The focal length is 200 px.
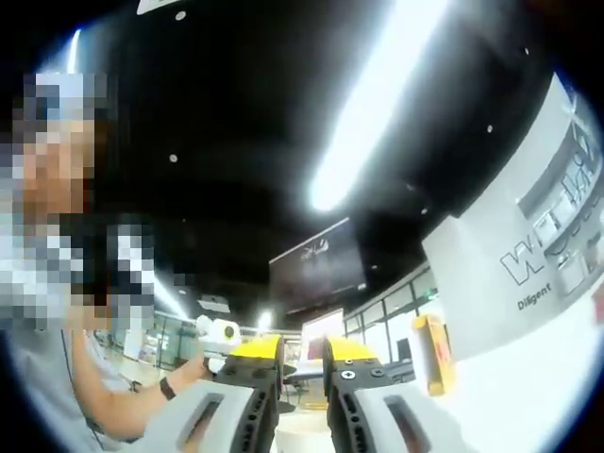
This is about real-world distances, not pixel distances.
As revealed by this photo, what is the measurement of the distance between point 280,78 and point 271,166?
0.997 m

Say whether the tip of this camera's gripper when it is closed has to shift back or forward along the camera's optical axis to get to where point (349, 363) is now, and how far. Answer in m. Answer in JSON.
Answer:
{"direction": "back", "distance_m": 0.049}

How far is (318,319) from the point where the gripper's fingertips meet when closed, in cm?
85.8

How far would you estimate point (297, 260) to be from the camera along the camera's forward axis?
1.075 m

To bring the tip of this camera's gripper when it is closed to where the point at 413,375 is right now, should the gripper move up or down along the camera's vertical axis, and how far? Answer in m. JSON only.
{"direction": "down", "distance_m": 1.483}

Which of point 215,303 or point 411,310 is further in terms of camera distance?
point 215,303

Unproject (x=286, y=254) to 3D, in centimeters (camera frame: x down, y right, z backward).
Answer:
(5.4, -10.5, -117.3)

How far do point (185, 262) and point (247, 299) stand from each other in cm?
171.6

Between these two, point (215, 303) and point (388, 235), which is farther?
point (215, 303)

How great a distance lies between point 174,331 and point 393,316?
552.9 centimetres

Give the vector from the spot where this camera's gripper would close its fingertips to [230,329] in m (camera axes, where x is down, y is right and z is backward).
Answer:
(0.094, -0.141, -0.186)

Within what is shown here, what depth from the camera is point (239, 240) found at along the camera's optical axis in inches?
116.79

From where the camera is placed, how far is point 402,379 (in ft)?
5.535

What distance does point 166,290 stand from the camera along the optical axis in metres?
4.179

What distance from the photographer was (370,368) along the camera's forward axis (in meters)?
0.072

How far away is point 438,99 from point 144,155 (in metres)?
3.506

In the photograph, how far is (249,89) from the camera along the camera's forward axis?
1368 millimetres

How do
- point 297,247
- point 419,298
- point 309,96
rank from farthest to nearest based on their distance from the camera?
point 419,298, point 309,96, point 297,247

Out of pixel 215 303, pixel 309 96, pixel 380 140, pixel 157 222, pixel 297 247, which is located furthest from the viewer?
pixel 215 303

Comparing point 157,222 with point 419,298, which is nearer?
point 157,222

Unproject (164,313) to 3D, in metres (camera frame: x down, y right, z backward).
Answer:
(1.865, -3.794, -4.220)

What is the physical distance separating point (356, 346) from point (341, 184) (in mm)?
2065

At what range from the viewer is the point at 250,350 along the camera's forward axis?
9.1 centimetres

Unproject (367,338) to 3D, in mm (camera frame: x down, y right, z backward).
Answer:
(2483, 1685, -4725)

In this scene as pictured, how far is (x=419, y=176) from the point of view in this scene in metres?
2.199

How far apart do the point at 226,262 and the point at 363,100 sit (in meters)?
3.202

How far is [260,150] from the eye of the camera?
1914 mm
